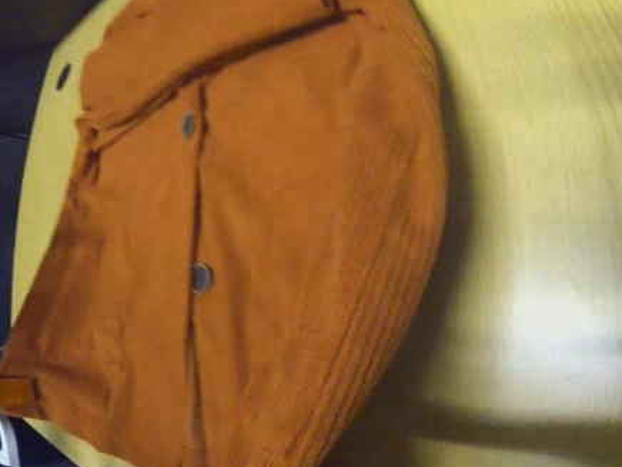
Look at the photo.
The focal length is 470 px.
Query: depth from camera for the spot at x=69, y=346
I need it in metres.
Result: Approx. 0.413 m
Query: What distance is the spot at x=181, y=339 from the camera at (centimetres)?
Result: Approx. 29.5 cm
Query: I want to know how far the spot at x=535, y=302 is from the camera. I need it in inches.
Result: Approx. 7.0 in
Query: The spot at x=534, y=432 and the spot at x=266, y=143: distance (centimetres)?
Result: Approx. 23.3 cm
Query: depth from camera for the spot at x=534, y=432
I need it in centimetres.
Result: Approx. 16.4 cm
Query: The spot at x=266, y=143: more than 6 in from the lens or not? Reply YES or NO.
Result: YES
